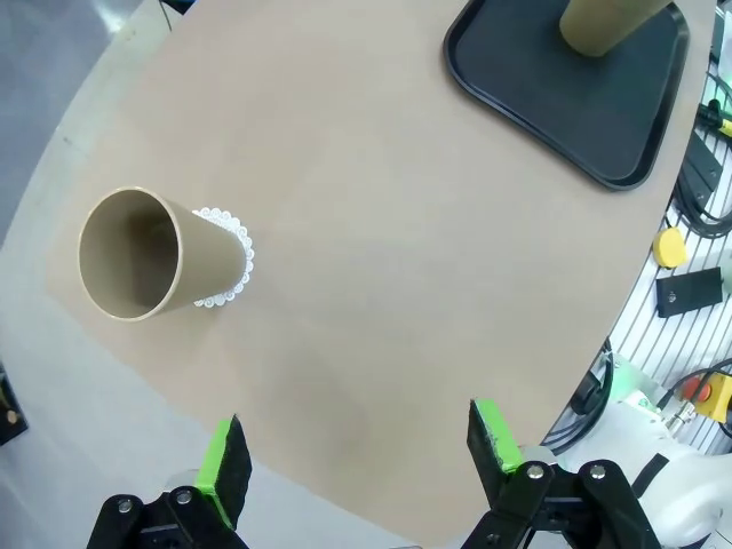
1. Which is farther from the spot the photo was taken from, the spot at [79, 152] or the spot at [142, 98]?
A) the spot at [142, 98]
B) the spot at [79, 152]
B
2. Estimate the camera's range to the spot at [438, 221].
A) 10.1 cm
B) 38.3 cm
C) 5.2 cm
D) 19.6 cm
B
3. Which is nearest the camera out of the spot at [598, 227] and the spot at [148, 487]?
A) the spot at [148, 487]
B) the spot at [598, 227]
B
